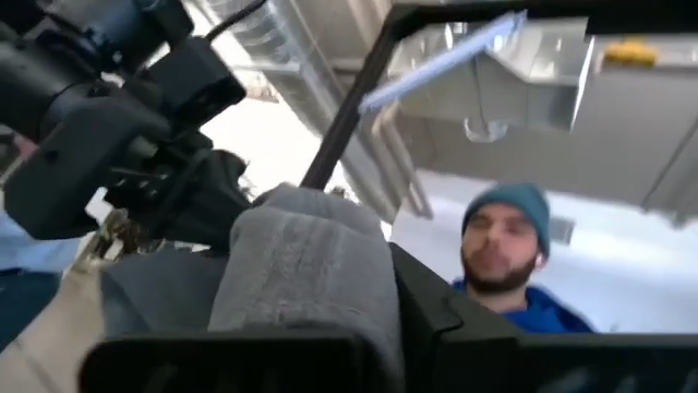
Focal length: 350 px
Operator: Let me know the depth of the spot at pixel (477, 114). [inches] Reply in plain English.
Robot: Estimated at 94 inches.
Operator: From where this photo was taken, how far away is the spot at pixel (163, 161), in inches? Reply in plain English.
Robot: 8 inches or so.
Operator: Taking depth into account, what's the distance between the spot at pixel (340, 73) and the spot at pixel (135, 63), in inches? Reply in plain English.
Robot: About 128 inches apart.
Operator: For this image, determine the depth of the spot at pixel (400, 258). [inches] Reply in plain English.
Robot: It's about 4 inches away.
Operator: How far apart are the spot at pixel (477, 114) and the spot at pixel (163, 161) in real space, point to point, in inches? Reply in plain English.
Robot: I'd say 96 inches.
